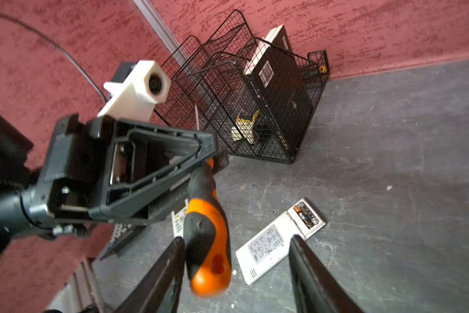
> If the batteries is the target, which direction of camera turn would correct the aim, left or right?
right
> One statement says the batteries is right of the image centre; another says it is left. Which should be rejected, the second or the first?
the second
